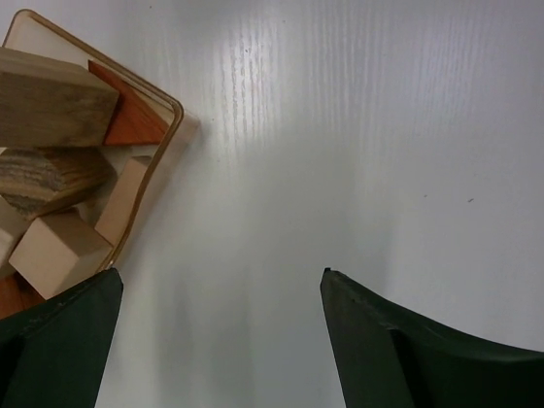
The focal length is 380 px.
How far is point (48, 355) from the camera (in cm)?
9.5
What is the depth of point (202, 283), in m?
0.240
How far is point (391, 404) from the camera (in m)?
0.086
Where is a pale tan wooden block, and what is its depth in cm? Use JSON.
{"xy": [61, 252], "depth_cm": 18.3}
